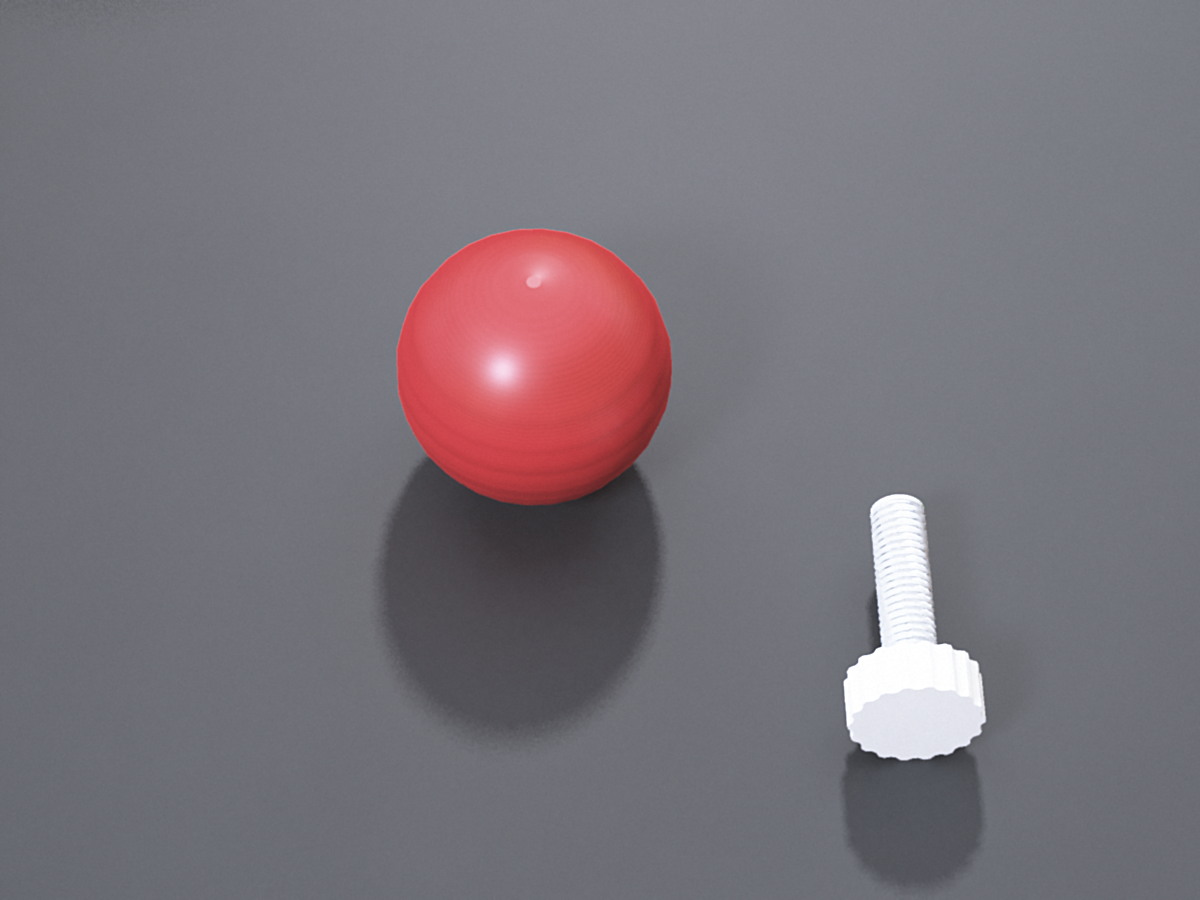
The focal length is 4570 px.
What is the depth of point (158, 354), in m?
0.69
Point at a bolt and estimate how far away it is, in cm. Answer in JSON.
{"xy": [909, 667], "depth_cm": 63.1}
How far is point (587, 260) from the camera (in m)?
0.65
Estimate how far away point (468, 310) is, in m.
0.64
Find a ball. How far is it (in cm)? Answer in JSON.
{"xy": [534, 366], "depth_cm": 64.0}
